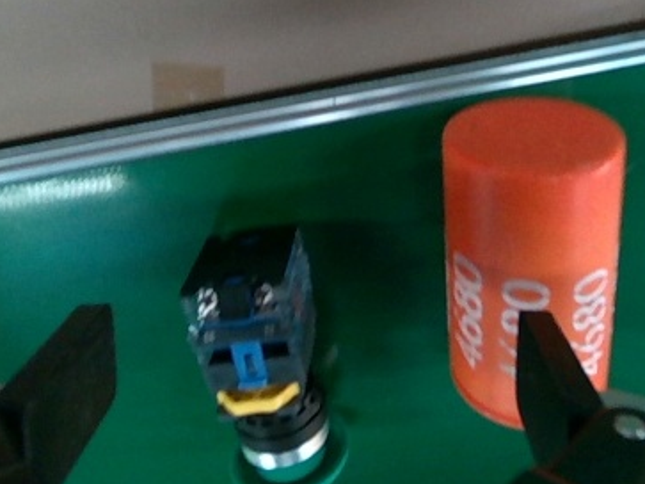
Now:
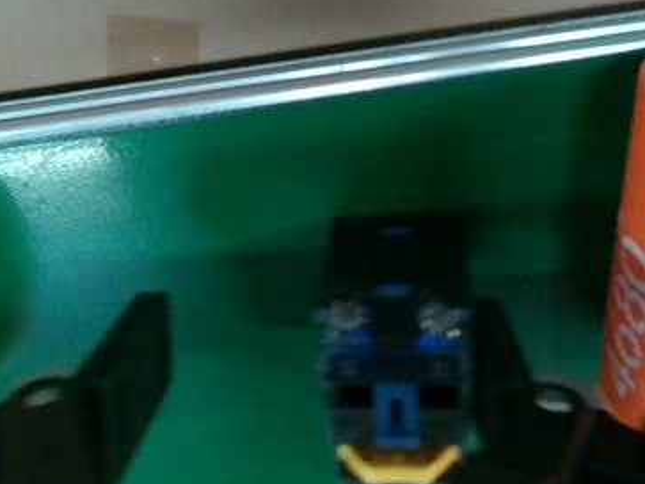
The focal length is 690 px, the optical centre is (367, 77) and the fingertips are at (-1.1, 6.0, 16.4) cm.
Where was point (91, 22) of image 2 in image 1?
[137, 69]
